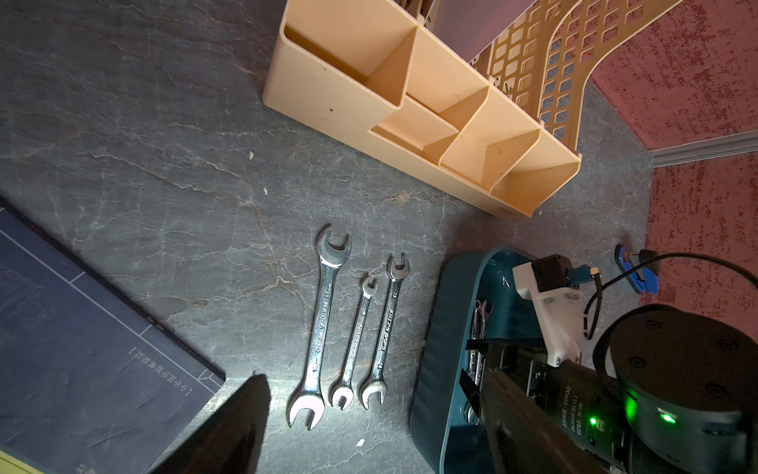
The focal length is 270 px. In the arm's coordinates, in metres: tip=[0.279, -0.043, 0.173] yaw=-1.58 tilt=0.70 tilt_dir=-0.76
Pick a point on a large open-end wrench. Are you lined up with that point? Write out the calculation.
Large open-end wrench: at (375, 386)
Going straight down, the gripper lands at: (284, 299)
Offset right in the picture ≈ 0.090 m
Offset up in the picture ≈ -0.092 m
Picture right, in the arm's axes = (cos(yaw), sin(yaw)) = (cos(-1.58), sin(-1.58)) = (-0.009, -1.000)
Picture up, in the arm's axes = (-sin(yaw), cos(yaw)) = (1.000, -0.009)
Move = offset right × picture right + offset up × picture up = 0.090 × (-0.009, -1.000) + (-0.092) × (1.000, -0.009) = (-0.093, -0.089) m
Target = tip + move = (0.279, -0.043) + (-0.093, -0.089) = (0.186, -0.132) m
Distance to move = √((-0.093)² + (-0.089)²) = 0.129 m
Lined up (within 0.02 m)? 0.129 ≥ 0.02, so no
